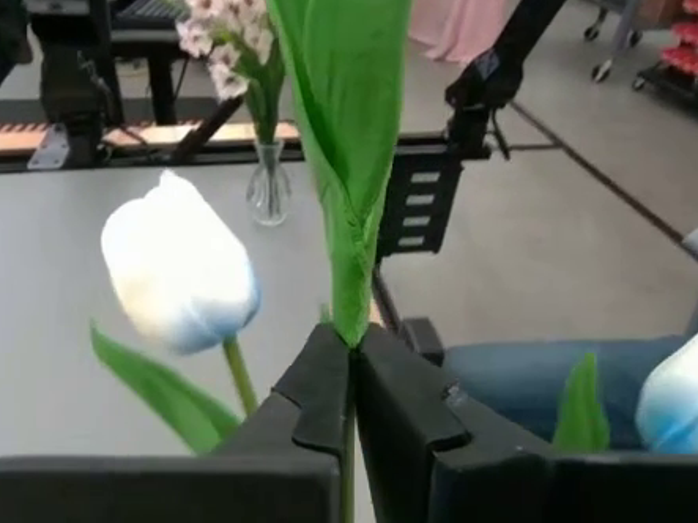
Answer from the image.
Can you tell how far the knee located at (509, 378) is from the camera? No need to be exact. Roughly 51 centimeters.
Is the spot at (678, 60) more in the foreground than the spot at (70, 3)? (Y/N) N.
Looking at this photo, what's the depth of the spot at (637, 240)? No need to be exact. Roughly 252 centimeters.
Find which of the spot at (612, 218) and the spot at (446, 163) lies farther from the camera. The spot at (612, 218).
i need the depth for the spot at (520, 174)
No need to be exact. Roughly 296 centimeters.
